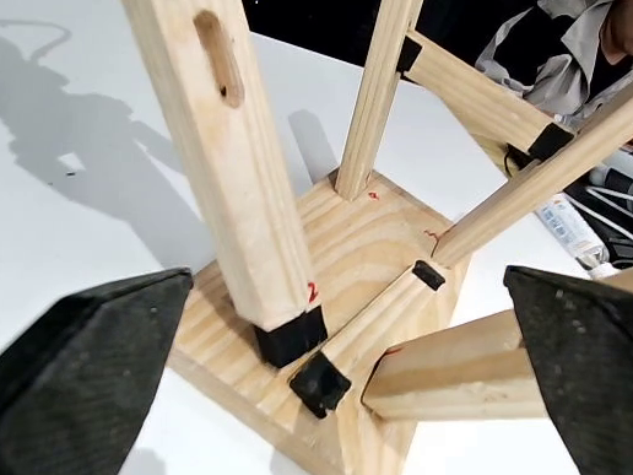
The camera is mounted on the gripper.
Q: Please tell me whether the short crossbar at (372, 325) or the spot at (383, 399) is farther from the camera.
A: short crossbar at (372, 325)
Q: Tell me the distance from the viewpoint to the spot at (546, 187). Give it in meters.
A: 0.216
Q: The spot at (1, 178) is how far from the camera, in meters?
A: 0.229
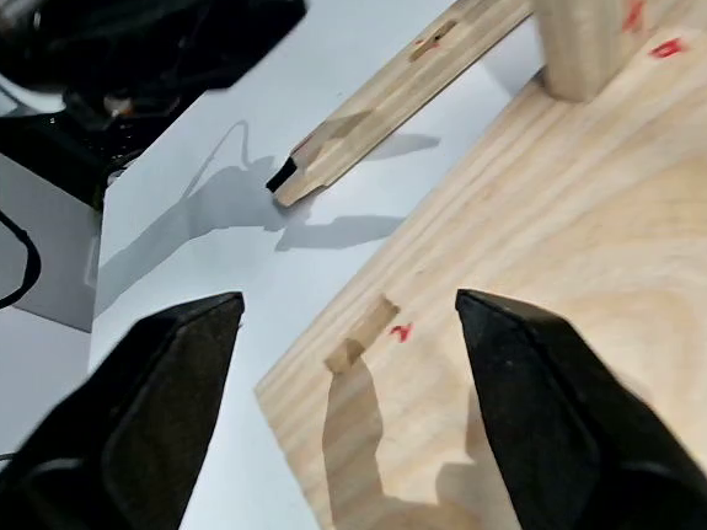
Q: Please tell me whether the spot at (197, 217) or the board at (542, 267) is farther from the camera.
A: spot at (197, 217)
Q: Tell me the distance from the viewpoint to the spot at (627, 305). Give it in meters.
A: 0.108
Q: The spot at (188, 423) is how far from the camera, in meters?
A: 0.070
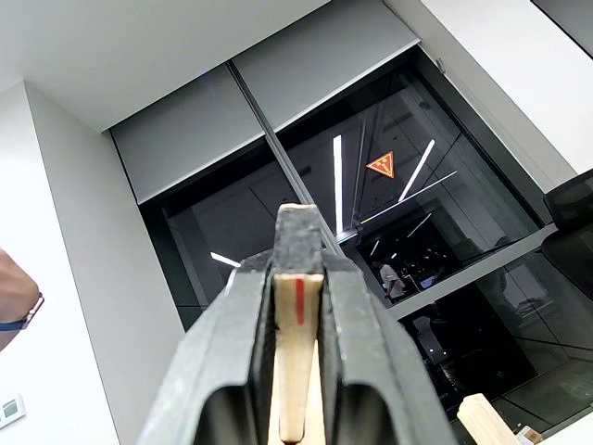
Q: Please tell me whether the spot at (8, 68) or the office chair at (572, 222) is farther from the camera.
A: spot at (8, 68)
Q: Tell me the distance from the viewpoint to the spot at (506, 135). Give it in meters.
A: 1.460
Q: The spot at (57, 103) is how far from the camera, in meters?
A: 1.500
